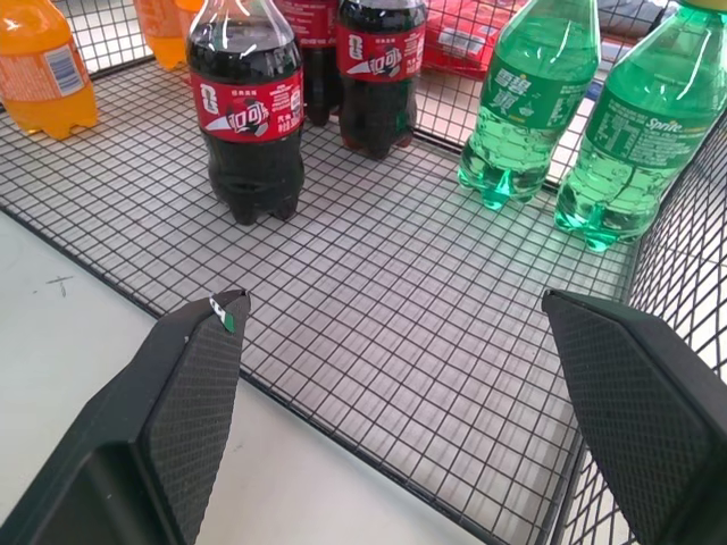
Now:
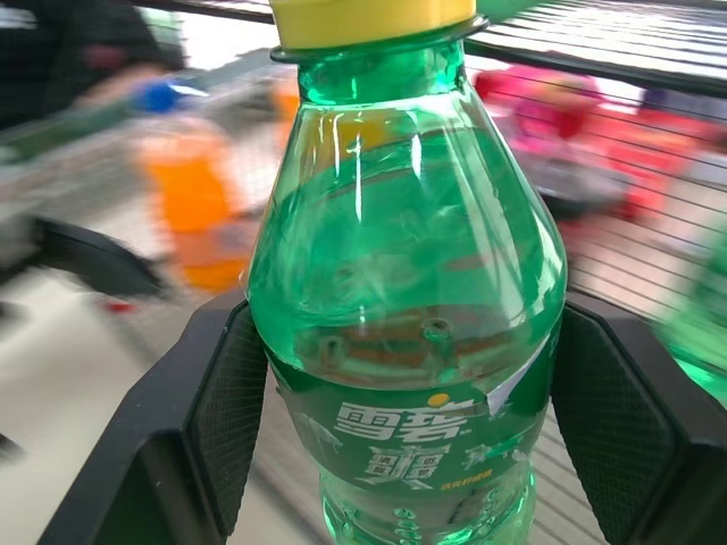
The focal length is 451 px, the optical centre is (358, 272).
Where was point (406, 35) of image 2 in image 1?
out of view
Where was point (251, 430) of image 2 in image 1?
on the gripper
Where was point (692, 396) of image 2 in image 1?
on the gripper
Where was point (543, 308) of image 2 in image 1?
moved
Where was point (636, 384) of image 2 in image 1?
on the gripper
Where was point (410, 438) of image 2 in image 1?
moved
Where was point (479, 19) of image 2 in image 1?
out of view
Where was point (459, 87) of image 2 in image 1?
out of view
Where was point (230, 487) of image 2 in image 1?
on the gripper
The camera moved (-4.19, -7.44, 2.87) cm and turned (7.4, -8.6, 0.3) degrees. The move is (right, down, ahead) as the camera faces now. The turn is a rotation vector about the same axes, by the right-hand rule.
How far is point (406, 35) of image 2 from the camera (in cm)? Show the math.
Same point in image 1: out of view, so can't triangulate
Depth ≈ 5.8 cm
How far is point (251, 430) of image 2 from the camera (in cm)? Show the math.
Same point in image 1: it moves with the camera, so can't triangulate
Depth ≈ 8.0 cm
